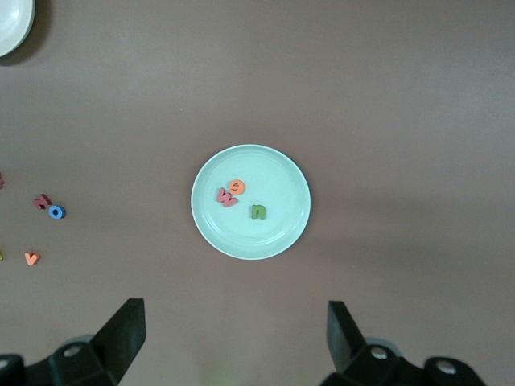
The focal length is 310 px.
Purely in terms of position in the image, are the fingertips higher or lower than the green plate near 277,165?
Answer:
The fingertips are lower in the image.
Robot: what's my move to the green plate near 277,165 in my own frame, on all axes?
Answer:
The fingertips need to go 4.3 cm to the right, 6.6 cm up and 36.1 cm forward.
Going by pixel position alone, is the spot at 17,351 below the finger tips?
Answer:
Yes.
